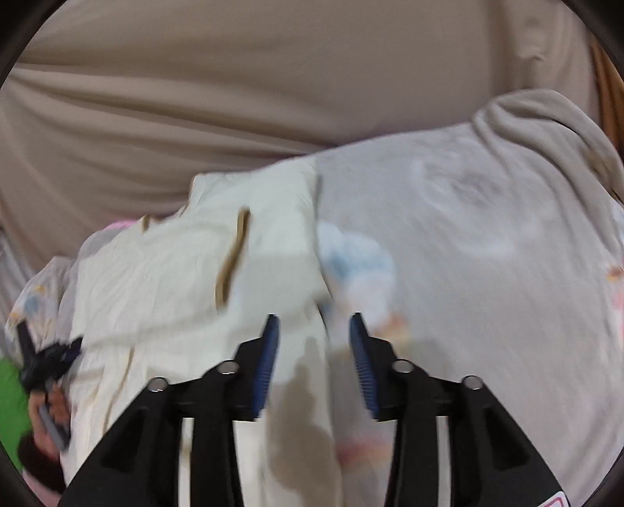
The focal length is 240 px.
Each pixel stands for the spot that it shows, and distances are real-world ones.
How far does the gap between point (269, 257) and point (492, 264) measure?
20.4cm

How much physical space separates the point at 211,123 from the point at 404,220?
302 mm

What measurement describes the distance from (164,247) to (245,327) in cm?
22.2

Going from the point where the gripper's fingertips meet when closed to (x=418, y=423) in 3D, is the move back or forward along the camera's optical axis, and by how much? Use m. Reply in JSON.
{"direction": "back", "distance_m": 0.079}

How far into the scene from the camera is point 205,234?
28.6 centimetres

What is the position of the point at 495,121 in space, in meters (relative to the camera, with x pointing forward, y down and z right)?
(0.240, -0.211, 0.274)

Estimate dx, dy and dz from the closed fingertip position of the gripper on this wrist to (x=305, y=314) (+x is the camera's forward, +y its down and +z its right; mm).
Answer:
(50, 4, -8)

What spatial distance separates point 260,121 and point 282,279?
0.249m

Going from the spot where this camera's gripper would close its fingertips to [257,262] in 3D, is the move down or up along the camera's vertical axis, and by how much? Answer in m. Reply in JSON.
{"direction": "up", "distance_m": 0.035}

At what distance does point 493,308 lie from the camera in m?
0.151

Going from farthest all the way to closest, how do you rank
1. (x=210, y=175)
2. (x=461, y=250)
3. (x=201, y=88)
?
1. (x=210, y=175)
2. (x=201, y=88)
3. (x=461, y=250)

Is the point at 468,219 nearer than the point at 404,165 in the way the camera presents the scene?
Yes

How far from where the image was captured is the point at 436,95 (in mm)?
264

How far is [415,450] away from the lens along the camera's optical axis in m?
0.042

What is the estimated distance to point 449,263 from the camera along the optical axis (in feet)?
0.616

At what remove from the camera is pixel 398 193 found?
0.820 ft

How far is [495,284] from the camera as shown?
6.37 inches

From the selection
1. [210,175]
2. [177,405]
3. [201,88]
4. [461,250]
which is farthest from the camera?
[210,175]

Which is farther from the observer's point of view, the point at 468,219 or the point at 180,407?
the point at 468,219

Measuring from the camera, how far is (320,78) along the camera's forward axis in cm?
25.3

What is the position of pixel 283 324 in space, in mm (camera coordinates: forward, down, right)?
(179, 49, -23)

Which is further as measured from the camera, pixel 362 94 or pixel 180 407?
pixel 362 94

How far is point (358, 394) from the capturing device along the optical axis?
0.499ft

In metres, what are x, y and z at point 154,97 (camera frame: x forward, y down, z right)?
(0.232, -0.237, -0.233)

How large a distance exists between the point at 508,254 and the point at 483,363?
0.106 m

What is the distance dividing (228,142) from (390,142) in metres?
0.242

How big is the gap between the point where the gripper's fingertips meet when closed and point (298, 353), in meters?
0.047
